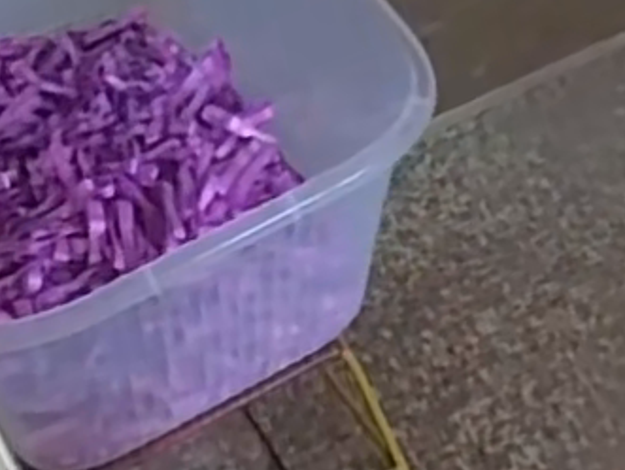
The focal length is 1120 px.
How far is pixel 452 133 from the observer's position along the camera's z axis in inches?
59.54

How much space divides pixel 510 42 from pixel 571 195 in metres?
0.292

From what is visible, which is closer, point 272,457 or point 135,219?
point 135,219

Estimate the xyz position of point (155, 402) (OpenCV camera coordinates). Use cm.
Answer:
(-11.0, 11.8, 78.1)

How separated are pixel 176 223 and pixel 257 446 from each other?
0.447 m

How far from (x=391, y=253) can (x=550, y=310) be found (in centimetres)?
19.1

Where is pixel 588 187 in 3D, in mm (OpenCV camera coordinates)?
(338, -59, 1421)

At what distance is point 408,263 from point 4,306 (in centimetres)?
64.4

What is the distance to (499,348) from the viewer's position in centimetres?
127.0

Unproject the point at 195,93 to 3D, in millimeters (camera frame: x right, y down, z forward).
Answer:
(-96, -116, 910)

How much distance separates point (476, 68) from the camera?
1.583 metres

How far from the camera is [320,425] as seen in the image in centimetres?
119.9

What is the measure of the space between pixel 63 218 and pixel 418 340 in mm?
555

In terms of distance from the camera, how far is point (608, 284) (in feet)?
4.376

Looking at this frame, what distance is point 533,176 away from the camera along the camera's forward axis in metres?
1.434

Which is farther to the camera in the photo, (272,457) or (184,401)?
(272,457)

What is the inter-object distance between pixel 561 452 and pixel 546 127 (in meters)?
0.476

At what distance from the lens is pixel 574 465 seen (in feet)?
3.930

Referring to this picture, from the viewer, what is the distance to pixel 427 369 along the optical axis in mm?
1245

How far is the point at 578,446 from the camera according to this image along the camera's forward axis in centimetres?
121.3
